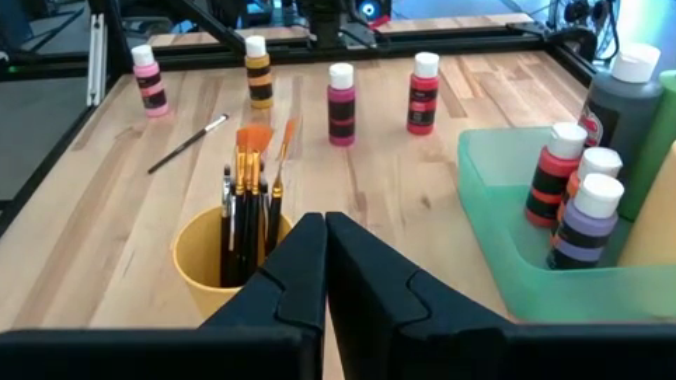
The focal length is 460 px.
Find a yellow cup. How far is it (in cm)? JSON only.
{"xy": [197, 244], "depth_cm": 32.1}
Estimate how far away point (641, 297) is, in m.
0.318
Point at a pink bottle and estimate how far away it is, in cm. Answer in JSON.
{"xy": [146, 70], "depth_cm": 62.0}
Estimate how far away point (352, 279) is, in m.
0.080
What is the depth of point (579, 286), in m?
0.310
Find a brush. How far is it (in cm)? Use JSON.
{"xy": [274, 215], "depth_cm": 31.6}
